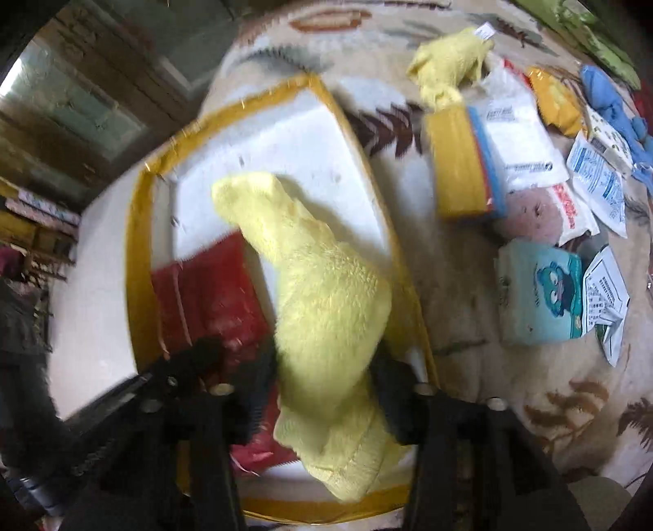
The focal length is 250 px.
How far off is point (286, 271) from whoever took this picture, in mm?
119 mm.
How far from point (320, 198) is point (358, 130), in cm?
6.6 cm.
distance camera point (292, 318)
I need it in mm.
104 mm.
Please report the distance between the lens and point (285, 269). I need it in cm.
12.0 cm.
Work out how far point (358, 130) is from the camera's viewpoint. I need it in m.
0.165 m.
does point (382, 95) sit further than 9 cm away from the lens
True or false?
True.
